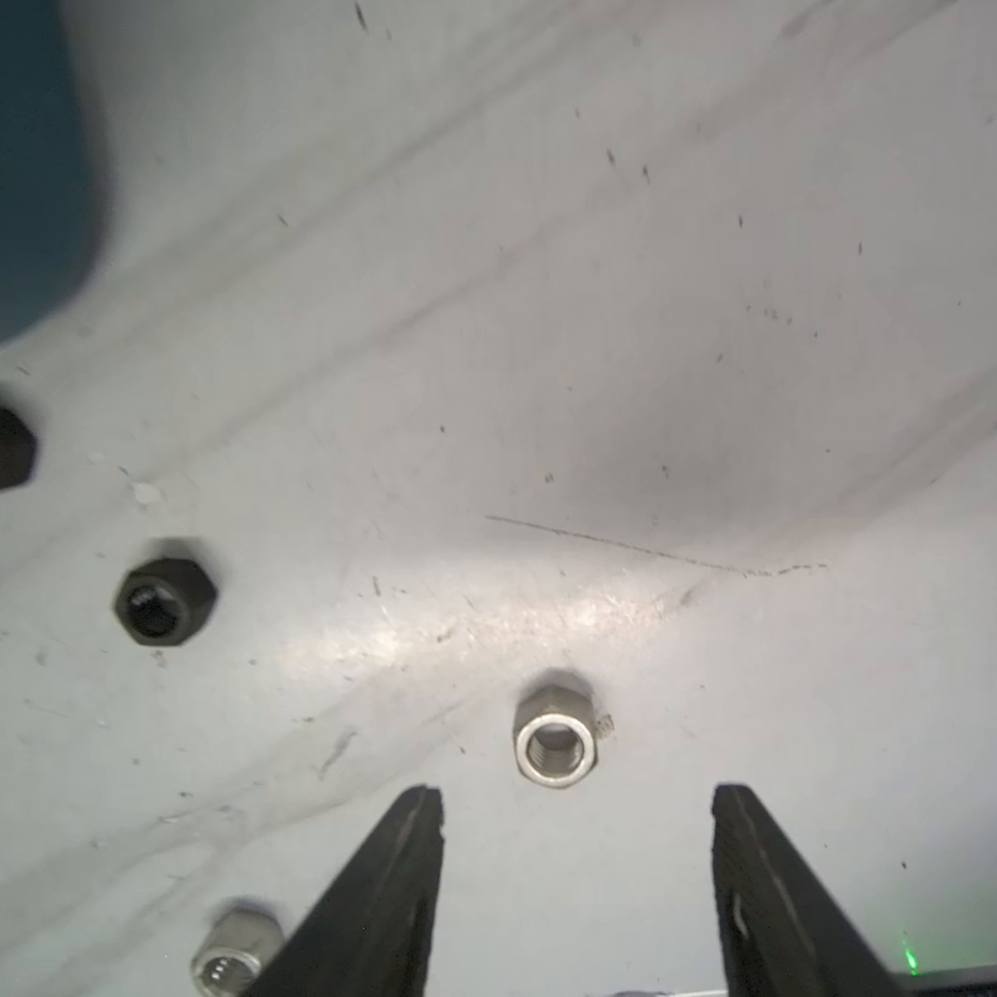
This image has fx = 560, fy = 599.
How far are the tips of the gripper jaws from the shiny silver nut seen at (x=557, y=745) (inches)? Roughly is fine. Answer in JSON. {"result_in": 3}
